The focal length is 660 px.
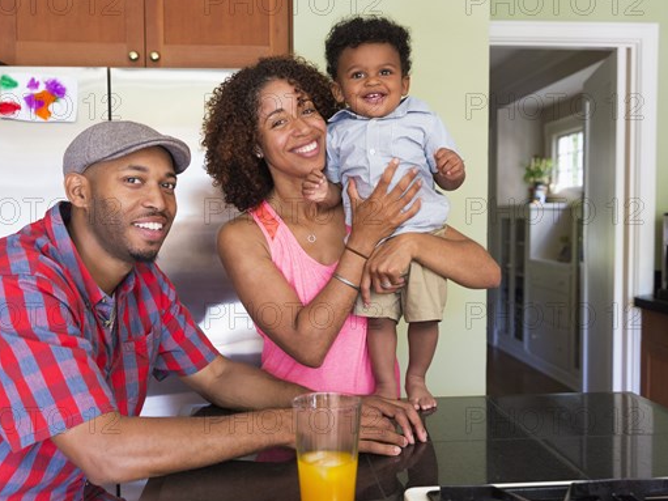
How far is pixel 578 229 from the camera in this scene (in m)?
4.90

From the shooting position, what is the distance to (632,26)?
3.12m

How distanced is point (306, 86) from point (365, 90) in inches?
6.3

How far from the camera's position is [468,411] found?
48.3 inches

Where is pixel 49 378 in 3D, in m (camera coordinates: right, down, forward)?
(-0.40, 0.18, 0.93)

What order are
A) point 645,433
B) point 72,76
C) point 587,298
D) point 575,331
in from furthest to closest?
1. point 575,331
2. point 587,298
3. point 72,76
4. point 645,433

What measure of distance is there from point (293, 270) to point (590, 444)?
667 millimetres

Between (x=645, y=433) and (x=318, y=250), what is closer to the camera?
(x=645, y=433)

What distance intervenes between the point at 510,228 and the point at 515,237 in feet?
0.49

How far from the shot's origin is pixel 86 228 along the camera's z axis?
1.18m

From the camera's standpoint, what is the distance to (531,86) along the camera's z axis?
5727 mm

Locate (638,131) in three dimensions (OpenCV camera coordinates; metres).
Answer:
(1.47, -0.57, 3.19)

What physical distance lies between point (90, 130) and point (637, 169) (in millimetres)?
2800

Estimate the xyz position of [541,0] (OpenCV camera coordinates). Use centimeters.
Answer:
(97, -116, 308)

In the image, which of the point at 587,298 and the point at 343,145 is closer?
the point at 343,145

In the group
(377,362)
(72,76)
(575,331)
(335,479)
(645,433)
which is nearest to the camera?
(335,479)

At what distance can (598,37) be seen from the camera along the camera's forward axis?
310 centimetres

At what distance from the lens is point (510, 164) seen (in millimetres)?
6782

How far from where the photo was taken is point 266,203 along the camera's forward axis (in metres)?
1.49

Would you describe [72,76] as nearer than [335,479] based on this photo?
No

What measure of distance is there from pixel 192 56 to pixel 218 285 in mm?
786

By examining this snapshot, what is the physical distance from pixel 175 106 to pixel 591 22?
80.9 inches

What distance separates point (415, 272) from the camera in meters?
1.50
